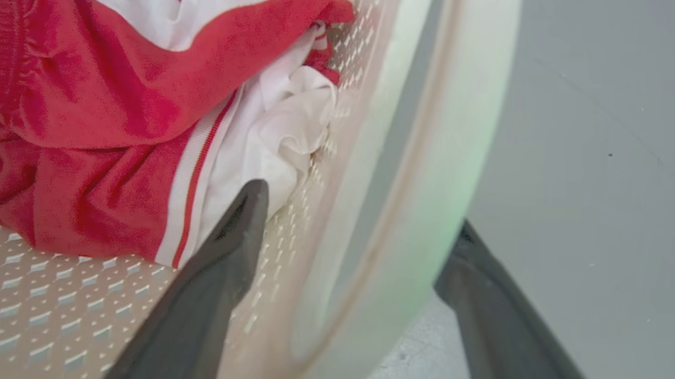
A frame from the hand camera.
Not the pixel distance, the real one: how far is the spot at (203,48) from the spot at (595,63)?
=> 9.6 inches or so.
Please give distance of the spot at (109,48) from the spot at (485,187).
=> About 8.9 inches apart.
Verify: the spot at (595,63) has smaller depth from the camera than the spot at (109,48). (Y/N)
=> N
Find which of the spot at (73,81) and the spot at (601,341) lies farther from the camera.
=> The more distant is the spot at (601,341).
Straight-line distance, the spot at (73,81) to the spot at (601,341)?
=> The distance is about 14.1 inches.
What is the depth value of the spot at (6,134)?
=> About 7.4 inches from the camera.
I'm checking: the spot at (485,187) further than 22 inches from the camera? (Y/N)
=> N
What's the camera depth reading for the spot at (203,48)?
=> 6.4 inches or so.
